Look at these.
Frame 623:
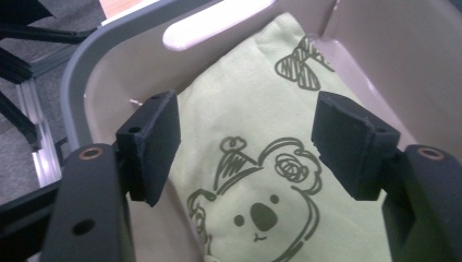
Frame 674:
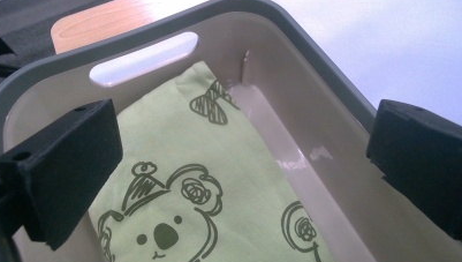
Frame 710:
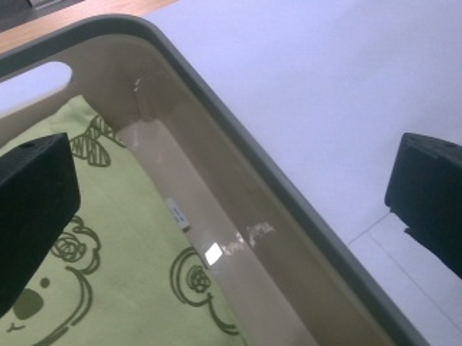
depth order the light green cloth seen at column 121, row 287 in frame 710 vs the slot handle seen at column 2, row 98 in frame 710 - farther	The slot handle
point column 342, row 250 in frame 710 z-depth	4.7 inches
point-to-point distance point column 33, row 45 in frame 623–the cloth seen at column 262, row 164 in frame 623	57.2 inches
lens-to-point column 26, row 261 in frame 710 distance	2.6 inches
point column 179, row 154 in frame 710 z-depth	9.4 inches
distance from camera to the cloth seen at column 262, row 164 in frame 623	5.6 inches
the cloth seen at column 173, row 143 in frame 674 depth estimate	7.0 inches
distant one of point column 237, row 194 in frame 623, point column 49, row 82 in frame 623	Point column 49, row 82 in frame 623
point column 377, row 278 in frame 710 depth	7.9 inches
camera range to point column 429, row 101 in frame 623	5.7 inches
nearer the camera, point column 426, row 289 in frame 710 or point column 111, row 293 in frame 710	Point column 111, row 293 in frame 710
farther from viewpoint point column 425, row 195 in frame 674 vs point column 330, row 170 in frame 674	Point column 330, row 170 in frame 674
